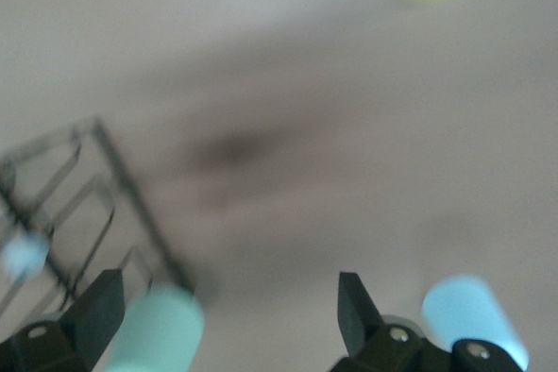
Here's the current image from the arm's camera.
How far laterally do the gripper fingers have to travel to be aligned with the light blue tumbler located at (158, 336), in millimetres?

76mm to the left

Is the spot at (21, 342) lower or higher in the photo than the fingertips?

lower

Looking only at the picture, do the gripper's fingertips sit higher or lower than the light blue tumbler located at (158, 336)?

higher

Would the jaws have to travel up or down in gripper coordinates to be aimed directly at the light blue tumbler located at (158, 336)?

down

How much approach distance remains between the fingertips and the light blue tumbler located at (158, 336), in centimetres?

roughly 14.2cm

